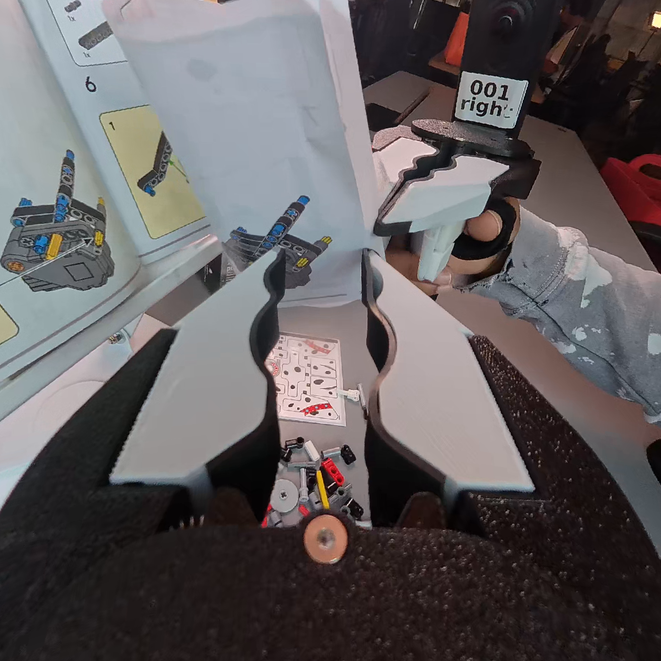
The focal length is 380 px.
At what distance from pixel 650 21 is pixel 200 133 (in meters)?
6.554

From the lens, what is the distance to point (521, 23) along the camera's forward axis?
0.621 ft

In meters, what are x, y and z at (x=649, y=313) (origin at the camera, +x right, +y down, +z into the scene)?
(0.262, -0.016, 0.318)

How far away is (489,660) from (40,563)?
0.191ft

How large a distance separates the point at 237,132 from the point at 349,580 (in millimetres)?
115

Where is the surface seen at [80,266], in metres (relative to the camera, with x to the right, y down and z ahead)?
(-0.107, -0.028, 0.158)

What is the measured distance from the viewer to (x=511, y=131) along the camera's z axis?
0.237 metres

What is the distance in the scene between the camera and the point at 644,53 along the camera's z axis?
4168 millimetres

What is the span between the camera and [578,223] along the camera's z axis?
774mm

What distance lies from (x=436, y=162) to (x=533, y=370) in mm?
371

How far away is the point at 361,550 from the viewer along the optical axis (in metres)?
0.054

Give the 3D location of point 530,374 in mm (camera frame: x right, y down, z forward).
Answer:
(243, 51, 476)

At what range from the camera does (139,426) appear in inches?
2.87

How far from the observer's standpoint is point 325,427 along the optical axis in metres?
0.359

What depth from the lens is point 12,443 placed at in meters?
0.280

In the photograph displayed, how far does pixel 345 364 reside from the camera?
415mm

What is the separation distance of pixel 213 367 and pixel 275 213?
6.9 cm
